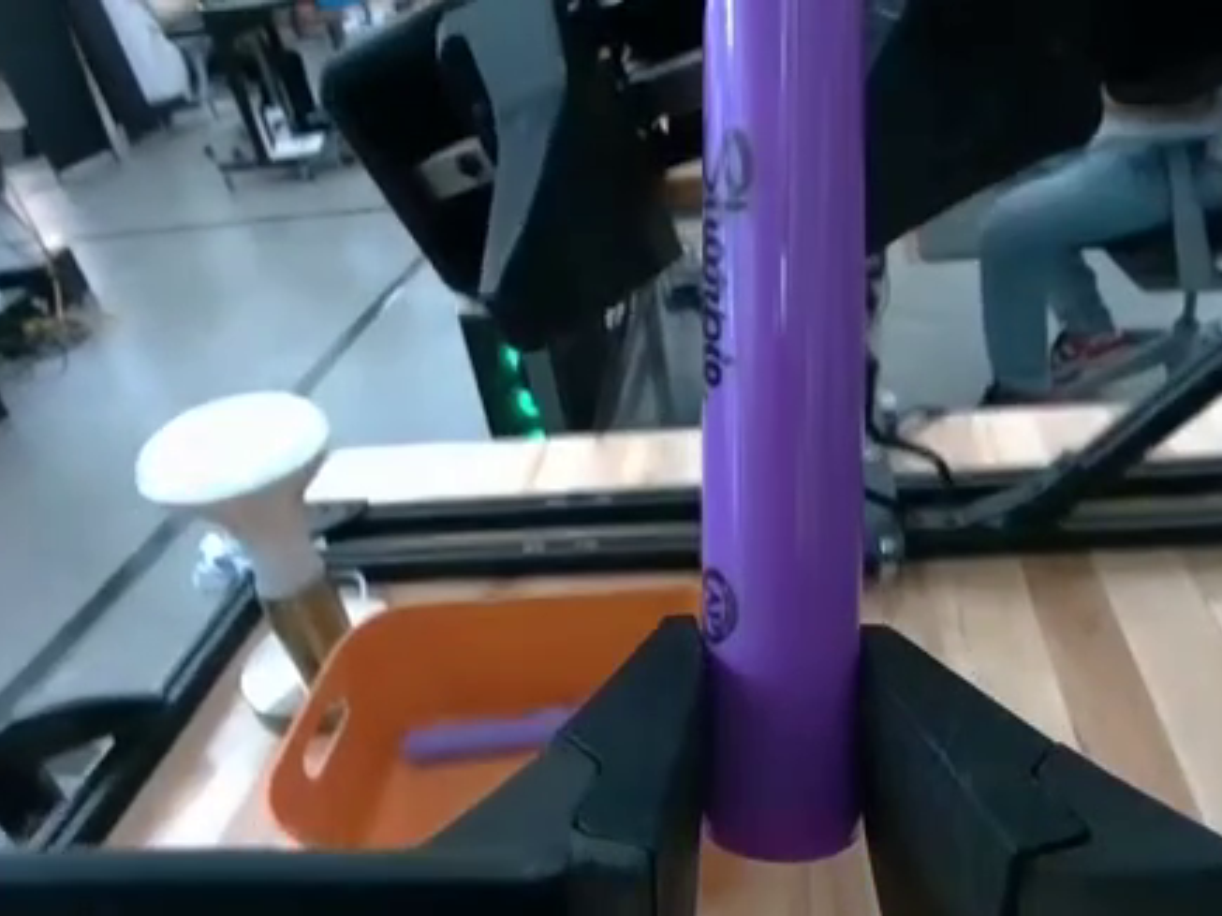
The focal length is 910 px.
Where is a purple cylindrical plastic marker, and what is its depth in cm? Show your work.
Location: (779, 43)
Edges: (706, 429), (861, 429)
Size in the image = 861 - 706 = 155 px
True size ≈ 1.6 cm
Depth = focal length × true size / size in the image = 910 × 1.6 / 155 = 9.4 cm
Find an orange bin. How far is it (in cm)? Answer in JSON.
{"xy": [436, 664], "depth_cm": 48.1}
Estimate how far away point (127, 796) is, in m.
0.488
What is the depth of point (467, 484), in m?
0.705
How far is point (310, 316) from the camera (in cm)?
371.4
